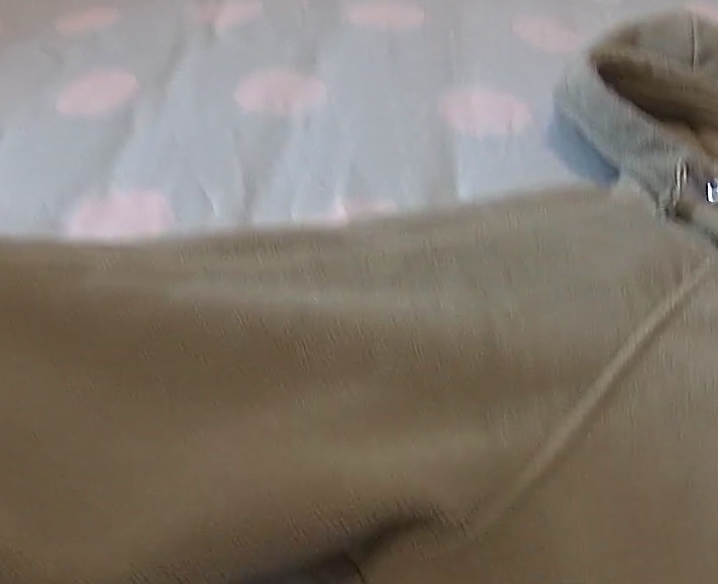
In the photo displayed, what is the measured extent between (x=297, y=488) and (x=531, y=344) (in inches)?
5.42

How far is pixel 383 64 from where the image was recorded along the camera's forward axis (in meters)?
0.59

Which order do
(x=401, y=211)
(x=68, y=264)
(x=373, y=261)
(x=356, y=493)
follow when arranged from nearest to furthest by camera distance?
(x=356, y=493) → (x=68, y=264) → (x=373, y=261) → (x=401, y=211)

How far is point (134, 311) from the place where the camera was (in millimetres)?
293

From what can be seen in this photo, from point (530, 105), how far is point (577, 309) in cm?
23.8

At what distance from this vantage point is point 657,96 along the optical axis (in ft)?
1.54

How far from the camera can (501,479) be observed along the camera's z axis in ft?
0.92

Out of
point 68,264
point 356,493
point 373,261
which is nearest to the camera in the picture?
point 356,493

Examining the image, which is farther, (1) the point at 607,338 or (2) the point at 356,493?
(1) the point at 607,338

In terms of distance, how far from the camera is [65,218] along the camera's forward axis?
1.458 ft

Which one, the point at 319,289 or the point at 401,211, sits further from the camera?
the point at 401,211

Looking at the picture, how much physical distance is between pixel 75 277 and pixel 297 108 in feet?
0.90

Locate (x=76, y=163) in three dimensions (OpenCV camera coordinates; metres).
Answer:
(-0.191, -0.093, 0.489)

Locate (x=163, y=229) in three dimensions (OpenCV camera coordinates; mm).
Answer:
(-113, -39, 433)

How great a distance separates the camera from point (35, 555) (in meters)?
0.21

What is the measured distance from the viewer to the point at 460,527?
0.863 feet

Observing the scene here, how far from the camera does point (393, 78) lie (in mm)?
568

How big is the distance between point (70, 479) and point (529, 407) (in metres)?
0.19

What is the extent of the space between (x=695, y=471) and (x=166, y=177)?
1.153 ft

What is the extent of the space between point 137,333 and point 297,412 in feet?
0.23

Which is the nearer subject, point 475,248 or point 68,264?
point 68,264

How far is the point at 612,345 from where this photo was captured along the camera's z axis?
34.6 centimetres

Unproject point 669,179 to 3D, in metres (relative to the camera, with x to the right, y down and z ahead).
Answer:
(0.181, -0.073, 0.424)
